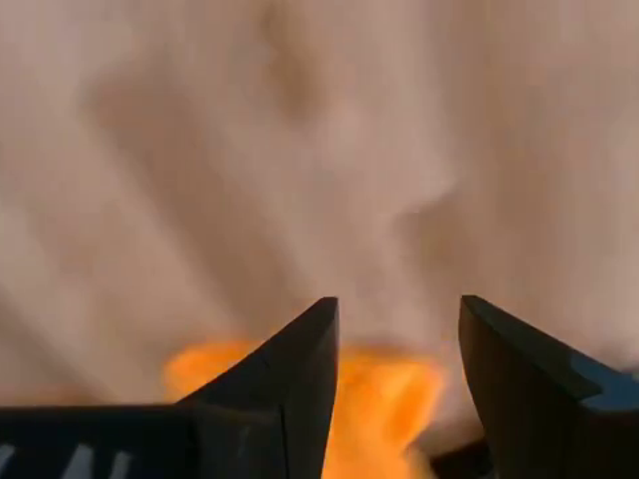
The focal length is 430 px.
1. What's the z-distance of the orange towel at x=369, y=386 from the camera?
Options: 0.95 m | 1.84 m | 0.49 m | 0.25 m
0.25 m
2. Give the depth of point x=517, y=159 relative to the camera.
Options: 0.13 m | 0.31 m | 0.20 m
0.20 m
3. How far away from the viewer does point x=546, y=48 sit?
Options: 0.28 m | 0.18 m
0.18 m
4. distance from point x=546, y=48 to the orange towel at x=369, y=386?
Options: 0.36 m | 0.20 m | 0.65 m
0.20 m
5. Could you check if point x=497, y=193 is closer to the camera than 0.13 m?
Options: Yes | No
No
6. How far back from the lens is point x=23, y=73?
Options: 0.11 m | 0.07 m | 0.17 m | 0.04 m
0.17 m
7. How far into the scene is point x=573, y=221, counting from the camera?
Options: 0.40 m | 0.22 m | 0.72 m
0.22 m
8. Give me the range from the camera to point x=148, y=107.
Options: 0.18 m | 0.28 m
0.18 m
